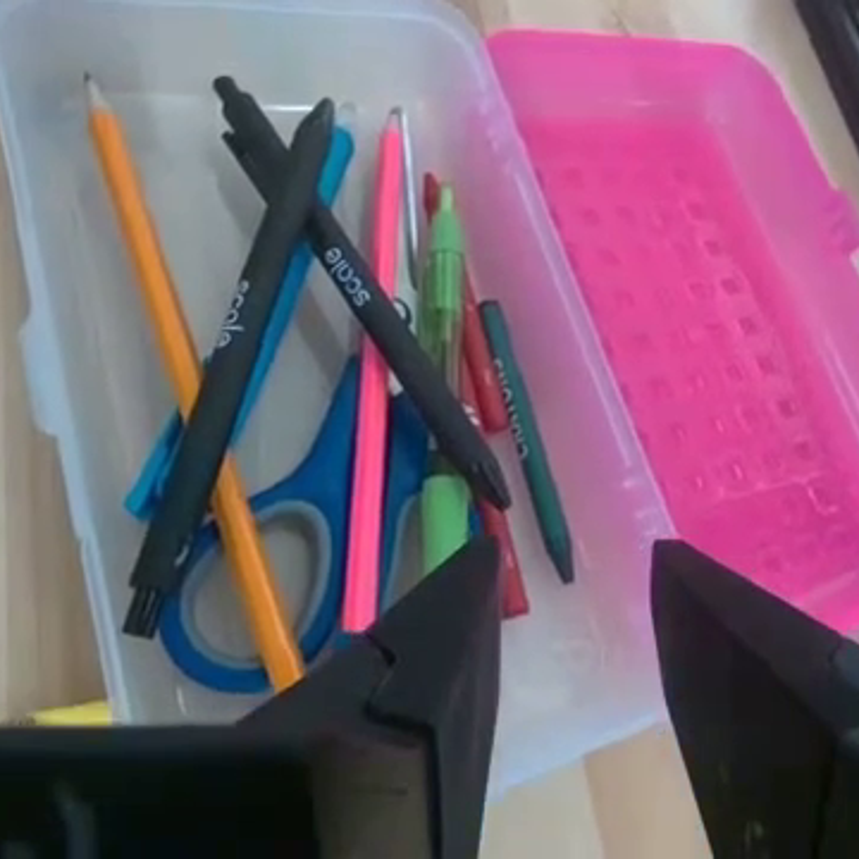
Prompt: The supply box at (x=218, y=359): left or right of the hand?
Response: left

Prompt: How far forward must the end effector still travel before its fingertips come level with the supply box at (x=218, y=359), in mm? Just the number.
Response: 76

